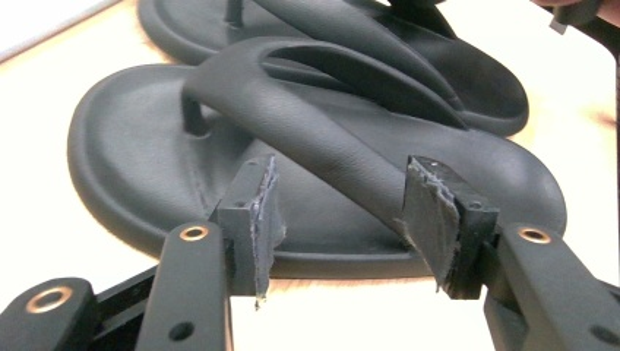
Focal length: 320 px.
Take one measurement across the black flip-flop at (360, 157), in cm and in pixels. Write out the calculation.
Real size ~ 27.7 cm
Edges: (69, 157), (535, 157)
Size in the image = 535 - 69 = 466 px
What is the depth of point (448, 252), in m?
0.079
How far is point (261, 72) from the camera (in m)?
0.126
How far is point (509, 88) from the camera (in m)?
0.256
